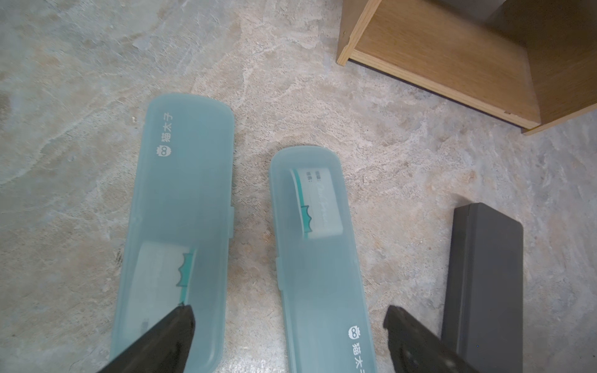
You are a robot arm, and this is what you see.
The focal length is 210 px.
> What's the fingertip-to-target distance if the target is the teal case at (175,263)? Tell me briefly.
106 mm away.
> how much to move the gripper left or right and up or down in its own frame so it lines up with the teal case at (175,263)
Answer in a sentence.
It's 87 mm to the left and 26 mm down.
